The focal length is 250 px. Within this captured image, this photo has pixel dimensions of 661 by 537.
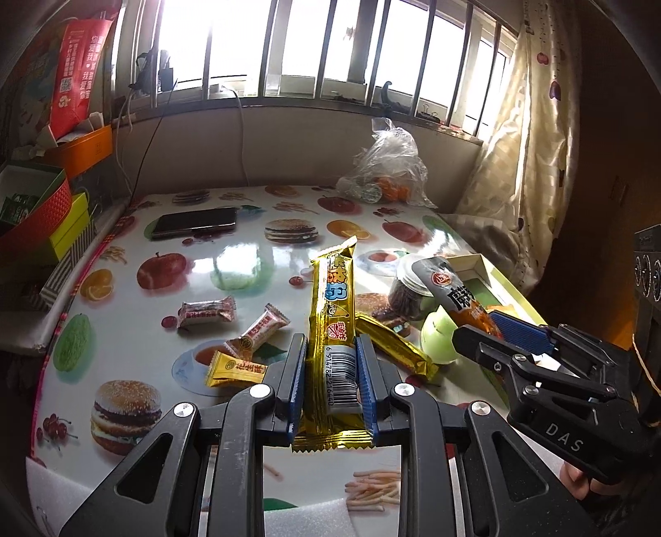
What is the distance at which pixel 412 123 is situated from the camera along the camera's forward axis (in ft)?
1.972

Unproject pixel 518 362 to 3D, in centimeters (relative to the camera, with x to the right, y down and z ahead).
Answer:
(9.4, 4.2, 9.5)

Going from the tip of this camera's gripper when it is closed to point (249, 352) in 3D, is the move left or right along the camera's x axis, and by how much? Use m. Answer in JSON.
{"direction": "left", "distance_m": 0.077}

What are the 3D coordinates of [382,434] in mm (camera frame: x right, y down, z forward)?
(16, 47, 65)

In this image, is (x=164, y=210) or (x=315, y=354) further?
(x=164, y=210)

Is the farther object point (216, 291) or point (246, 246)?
point (246, 246)

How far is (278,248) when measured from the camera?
390 millimetres

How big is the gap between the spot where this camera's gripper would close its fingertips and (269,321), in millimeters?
145

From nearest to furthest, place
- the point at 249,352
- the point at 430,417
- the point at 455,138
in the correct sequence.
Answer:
the point at 430,417
the point at 249,352
the point at 455,138

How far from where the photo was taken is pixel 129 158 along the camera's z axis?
0.428m

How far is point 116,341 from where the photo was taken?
0.706 feet

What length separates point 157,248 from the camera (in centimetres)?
35.0

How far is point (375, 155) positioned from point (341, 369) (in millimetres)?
519

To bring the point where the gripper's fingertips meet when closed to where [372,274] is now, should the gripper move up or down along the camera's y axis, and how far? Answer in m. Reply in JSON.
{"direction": "up", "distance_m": 0.040}

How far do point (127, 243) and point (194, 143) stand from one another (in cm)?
29.8

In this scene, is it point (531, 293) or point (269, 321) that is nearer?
point (269, 321)

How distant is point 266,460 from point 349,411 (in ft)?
0.454

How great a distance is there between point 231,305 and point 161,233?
0.767ft

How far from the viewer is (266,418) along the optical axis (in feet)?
0.232

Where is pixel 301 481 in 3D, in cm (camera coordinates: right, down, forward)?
(-2.2, 16.7, 15.9)

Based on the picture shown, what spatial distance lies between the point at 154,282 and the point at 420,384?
0.360m

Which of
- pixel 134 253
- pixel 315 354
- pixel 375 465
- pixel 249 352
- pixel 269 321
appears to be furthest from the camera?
pixel 134 253

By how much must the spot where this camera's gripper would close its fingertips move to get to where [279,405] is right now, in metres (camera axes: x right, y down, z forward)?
(-0.016, 0.007, -0.056)

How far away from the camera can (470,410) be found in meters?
0.063

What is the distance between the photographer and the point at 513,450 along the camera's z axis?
0.143 ft

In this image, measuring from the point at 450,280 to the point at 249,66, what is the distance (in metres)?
0.644

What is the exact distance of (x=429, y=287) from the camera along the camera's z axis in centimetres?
15.2
